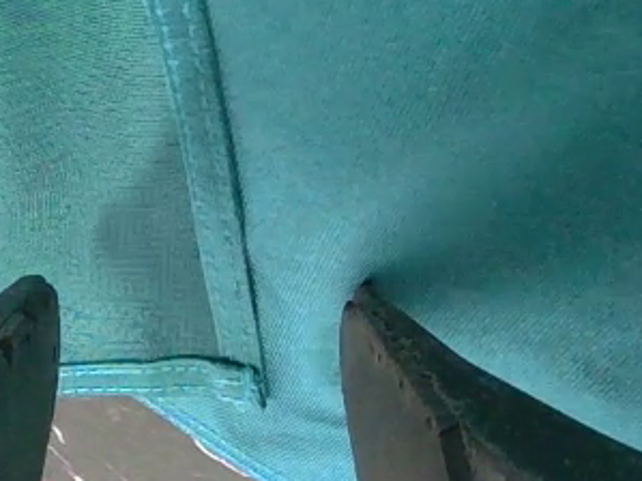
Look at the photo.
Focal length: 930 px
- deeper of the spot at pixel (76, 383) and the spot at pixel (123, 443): the spot at pixel (123, 443)
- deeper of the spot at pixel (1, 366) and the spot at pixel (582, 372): the spot at pixel (582, 372)
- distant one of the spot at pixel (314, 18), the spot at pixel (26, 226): the spot at pixel (26, 226)
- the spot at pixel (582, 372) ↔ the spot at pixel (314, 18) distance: 0.06 m
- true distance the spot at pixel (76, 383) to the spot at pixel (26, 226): 0.04 m
